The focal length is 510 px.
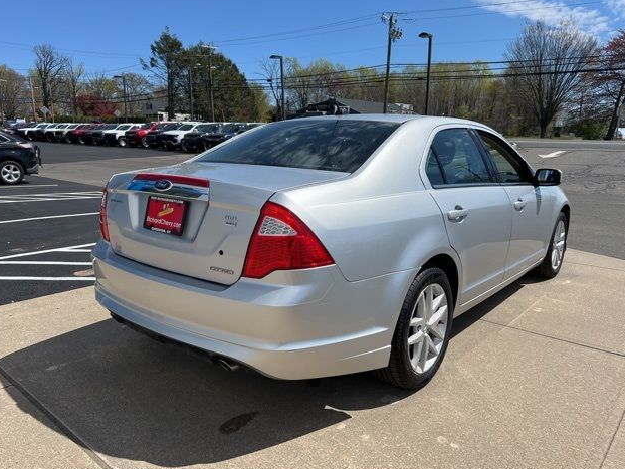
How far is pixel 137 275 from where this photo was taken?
2.72 meters

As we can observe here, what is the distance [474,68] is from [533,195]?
3027 inches

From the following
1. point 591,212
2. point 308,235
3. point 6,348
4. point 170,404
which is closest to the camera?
point 308,235

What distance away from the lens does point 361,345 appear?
2.55 m

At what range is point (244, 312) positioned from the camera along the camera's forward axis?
231 cm

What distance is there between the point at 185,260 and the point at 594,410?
2.39 meters

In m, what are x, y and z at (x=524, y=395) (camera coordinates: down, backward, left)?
(0.95, -3.01, -1.25)

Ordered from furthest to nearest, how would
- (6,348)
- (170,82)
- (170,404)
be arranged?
(170,82), (6,348), (170,404)

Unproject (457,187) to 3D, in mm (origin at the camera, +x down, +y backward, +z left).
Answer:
(-309, -3334, -948)

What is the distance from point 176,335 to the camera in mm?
2551

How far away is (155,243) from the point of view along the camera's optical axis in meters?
2.69

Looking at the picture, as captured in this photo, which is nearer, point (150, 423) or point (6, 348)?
point (150, 423)

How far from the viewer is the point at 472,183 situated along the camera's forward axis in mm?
3571

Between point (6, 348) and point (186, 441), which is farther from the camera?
point (6, 348)

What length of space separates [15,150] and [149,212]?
14.0 meters

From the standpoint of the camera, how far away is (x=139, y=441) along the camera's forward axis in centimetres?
251

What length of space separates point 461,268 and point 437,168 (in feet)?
2.16

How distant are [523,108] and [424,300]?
76.9m

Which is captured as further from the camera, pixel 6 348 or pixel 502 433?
pixel 6 348

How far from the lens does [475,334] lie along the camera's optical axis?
3885 mm

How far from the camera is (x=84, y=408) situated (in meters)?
2.79

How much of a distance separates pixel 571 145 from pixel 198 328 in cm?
3303

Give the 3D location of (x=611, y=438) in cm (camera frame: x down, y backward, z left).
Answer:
(104, -261, -153)
